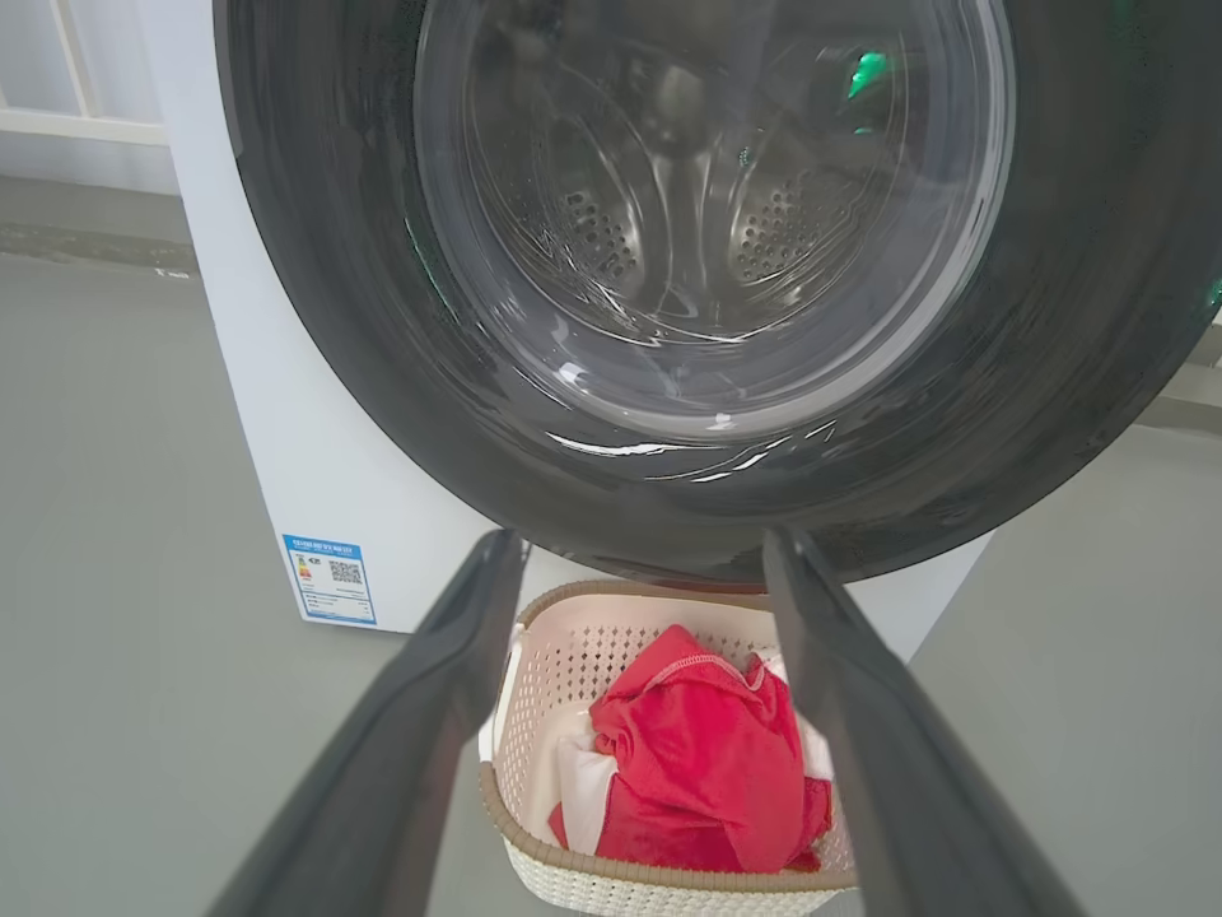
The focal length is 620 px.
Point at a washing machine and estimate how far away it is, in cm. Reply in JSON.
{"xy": [536, 237], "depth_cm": 41.5}
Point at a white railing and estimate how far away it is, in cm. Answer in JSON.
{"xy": [78, 122], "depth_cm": 108.0}
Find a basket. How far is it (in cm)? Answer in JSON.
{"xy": [593, 622], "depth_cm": 55.1}
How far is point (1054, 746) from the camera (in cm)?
61.7
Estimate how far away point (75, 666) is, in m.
0.56
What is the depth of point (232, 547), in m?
0.70
